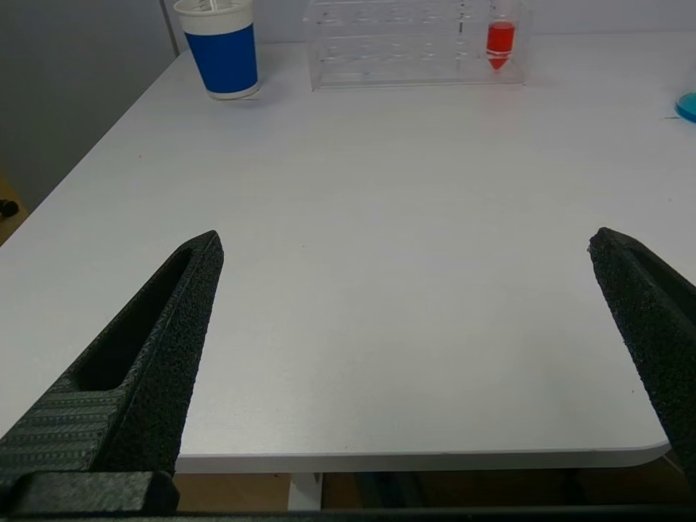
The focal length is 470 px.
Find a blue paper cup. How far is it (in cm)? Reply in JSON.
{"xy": [230, 53], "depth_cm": 48.2}
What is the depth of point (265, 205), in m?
0.360
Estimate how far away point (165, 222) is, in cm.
35.0
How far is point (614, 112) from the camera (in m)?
0.455
